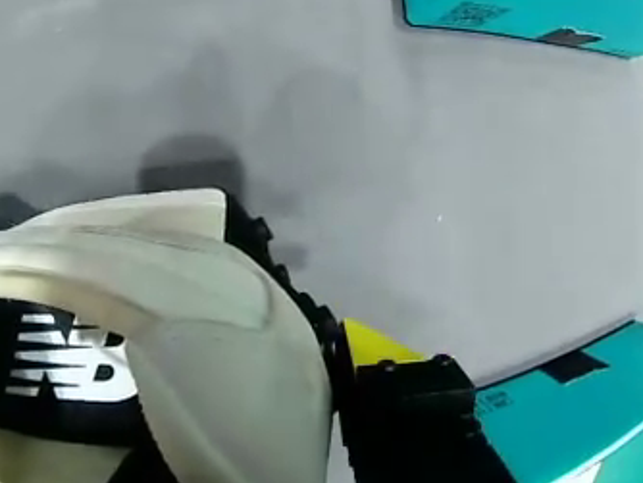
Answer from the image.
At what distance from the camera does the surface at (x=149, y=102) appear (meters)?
Around 0.250 m.
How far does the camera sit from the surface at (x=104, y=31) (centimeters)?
The depth is 23.3 cm.
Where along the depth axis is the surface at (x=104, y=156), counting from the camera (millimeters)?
Looks like 250 mm.
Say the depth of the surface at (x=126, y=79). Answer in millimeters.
Estimated at 244 mm.
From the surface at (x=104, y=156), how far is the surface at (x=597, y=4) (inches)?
That's roughly 14.2 in.
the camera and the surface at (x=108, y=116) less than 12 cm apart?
no
